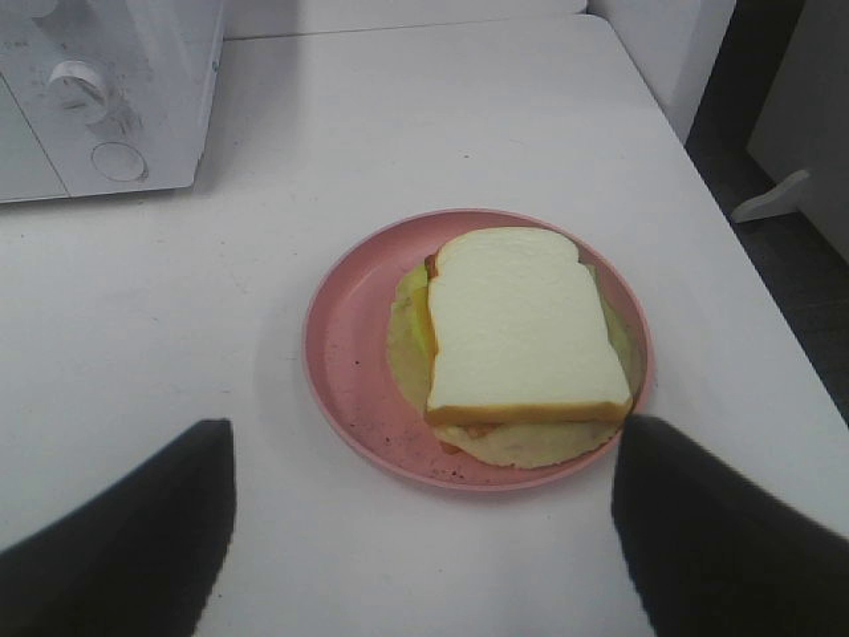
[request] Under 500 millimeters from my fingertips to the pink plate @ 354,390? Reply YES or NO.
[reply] YES.
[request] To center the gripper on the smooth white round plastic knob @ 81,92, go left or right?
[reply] Left.
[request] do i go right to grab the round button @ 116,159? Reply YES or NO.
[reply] NO.
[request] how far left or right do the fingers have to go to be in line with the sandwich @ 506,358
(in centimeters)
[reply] Right 5.0 centimeters.
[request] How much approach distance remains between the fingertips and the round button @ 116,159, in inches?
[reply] 15.3 inches.
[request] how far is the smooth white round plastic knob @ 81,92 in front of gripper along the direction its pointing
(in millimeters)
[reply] 342 millimeters.
